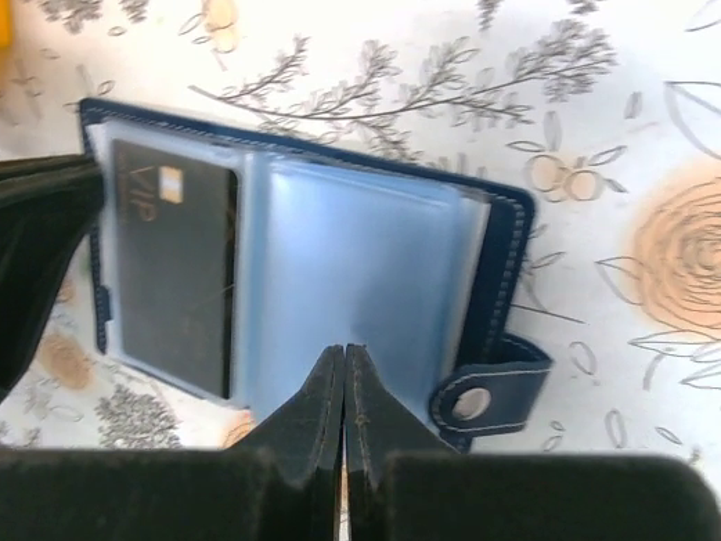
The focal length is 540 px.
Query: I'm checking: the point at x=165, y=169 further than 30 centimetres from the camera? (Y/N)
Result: N
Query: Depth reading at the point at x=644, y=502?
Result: Roughly 3.1 centimetres from the viewpoint.
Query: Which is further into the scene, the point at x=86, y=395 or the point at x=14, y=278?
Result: My answer is the point at x=86, y=395.
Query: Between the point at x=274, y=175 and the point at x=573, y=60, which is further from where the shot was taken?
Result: That's the point at x=274, y=175.
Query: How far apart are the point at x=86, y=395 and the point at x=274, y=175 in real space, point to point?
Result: Best guess: 15.6 centimetres.
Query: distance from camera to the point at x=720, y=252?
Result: It's about 13.5 centimetres away.
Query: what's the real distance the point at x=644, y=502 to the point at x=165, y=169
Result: Looks like 16.9 centimetres.
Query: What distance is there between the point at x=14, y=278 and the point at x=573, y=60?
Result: 17.1 centimetres
